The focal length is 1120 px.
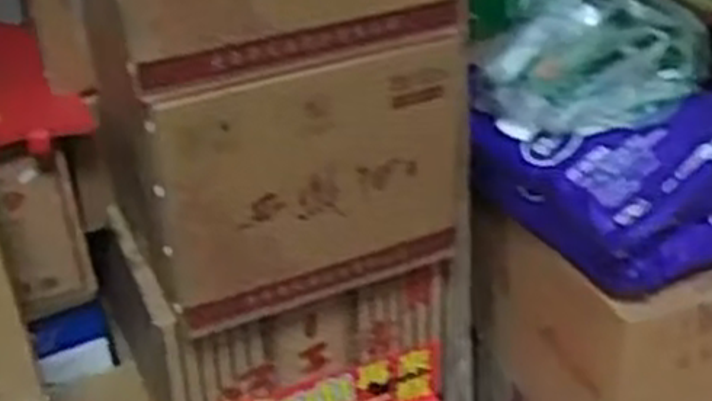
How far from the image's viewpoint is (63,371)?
1761 mm

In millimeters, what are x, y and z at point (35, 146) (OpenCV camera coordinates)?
(-415, -71, 1457)

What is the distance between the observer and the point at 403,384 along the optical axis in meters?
1.713

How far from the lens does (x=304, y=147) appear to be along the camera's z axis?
1336 millimetres

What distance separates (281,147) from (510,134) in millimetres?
359

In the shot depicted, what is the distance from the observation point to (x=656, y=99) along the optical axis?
139.9 centimetres

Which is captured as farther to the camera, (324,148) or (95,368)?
(95,368)

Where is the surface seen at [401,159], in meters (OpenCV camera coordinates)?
(0.058, -0.052, 1.402)

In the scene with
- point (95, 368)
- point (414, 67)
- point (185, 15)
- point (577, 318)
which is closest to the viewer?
point (185, 15)

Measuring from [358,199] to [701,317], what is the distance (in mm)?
459

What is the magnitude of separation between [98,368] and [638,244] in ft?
2.983

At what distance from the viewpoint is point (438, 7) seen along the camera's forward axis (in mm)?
1308

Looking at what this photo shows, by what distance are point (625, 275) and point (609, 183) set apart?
113 mm

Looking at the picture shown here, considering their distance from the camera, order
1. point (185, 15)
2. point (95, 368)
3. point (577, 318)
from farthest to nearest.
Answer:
point (95, 368) → point (577, 318) → point (185, 15)

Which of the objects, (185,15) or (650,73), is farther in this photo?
(650,73)

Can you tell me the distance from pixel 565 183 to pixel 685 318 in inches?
9.07

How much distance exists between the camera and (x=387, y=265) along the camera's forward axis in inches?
59.89

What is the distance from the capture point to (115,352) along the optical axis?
180.6 centimetres

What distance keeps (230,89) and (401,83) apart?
0.213 meters

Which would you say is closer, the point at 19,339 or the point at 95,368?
the point at 19,339

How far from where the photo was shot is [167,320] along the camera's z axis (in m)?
1.450

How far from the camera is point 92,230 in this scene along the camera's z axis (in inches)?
65.31

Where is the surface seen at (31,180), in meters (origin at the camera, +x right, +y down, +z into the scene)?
(-0.440, -0.027, 1.526)
